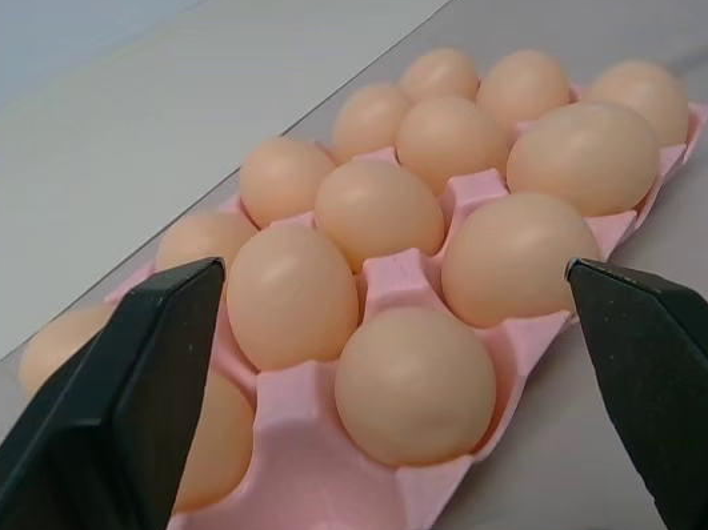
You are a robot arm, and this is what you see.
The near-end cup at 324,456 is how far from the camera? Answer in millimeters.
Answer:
126
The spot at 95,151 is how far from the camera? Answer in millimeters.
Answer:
362
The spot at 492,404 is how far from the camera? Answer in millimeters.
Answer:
121
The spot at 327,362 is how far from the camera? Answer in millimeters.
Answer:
140
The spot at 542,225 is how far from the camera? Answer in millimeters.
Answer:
134
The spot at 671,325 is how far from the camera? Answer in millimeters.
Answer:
73
